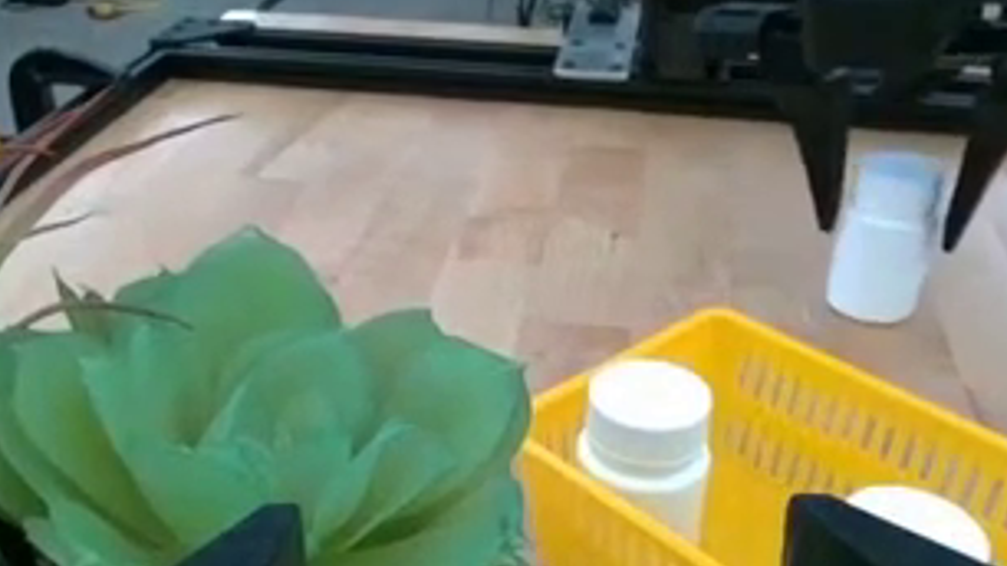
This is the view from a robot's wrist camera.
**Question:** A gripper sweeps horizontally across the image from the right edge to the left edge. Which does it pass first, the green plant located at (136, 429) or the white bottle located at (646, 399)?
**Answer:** the white bottle

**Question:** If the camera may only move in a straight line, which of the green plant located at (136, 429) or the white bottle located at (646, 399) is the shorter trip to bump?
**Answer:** the green plant

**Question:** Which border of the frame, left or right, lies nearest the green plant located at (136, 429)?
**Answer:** left

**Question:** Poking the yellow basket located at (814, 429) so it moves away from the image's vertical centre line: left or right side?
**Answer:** left

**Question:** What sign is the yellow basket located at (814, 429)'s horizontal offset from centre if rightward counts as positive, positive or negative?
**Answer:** positive

